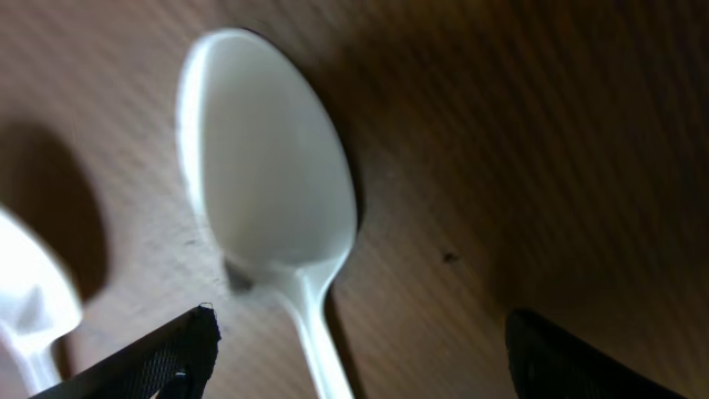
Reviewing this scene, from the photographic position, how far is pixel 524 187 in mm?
80

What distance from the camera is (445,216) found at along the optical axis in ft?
0.28

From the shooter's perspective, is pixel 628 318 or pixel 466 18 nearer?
pixel 466 18

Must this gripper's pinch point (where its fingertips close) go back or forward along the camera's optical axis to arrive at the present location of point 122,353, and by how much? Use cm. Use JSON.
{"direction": "back", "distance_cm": 2.8}

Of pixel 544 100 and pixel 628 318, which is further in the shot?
pixel 628 318

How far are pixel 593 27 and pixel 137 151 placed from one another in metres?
0.10

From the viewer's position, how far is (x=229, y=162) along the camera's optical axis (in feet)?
0.27

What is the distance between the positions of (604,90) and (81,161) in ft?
0.38

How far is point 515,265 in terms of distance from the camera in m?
0.09

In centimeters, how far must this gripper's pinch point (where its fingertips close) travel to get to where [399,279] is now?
1.7

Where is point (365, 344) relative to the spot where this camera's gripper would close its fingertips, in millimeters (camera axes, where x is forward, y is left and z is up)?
(15, -3, -11)

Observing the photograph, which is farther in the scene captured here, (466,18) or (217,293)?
(217,293)

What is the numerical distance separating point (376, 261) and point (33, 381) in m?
0.14

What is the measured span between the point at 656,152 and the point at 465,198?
0.130 feet

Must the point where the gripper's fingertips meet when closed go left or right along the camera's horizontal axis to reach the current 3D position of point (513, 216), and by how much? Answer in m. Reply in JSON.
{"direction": "right", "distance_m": 0.038}

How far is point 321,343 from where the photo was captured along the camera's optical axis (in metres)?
0.11

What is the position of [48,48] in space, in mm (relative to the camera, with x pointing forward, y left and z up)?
(72, 63, 31)

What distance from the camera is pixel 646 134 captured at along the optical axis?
73mm

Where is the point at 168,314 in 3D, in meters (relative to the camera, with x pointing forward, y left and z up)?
(0.110, 0.058, -0.035)

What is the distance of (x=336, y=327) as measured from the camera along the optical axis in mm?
107

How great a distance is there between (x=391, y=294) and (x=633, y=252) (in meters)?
0.06

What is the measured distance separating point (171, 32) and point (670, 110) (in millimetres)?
99

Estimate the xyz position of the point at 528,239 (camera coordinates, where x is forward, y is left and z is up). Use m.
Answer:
(0.087, -0.042, -0.010)

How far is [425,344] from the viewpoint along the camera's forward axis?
0.356ft

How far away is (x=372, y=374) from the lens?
0.12 meters
